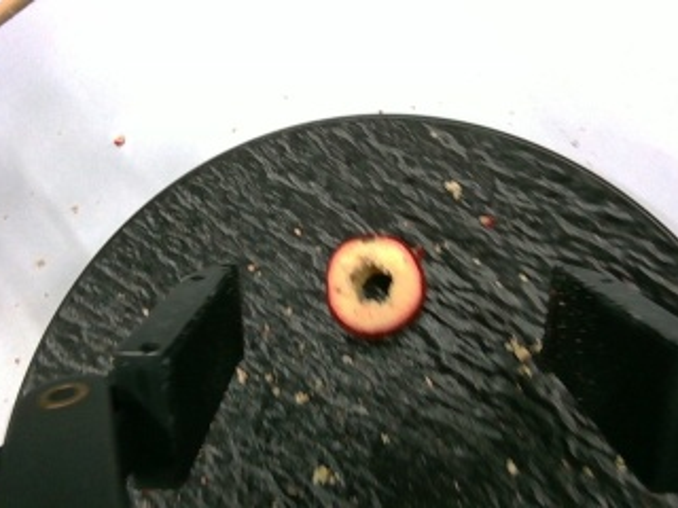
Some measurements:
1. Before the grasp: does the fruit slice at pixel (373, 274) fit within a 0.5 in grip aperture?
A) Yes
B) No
B)
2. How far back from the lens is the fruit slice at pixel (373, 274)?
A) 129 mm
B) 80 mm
A)
